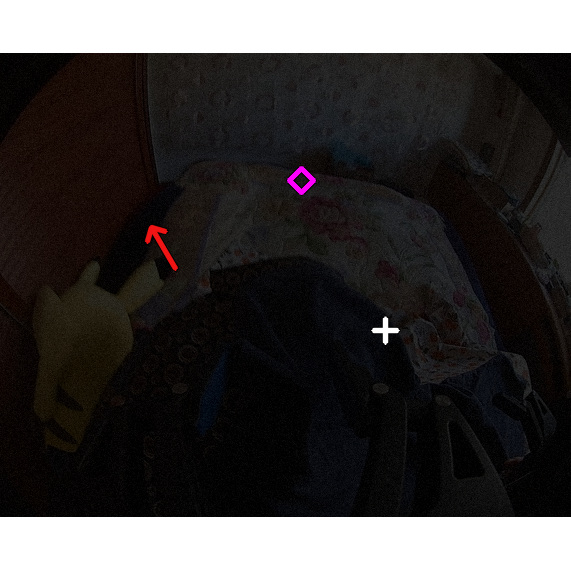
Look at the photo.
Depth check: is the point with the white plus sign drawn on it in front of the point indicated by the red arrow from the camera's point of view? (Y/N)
Y

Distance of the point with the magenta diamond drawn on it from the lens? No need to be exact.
90 cm

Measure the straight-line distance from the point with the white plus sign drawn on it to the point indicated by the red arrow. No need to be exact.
63 cm

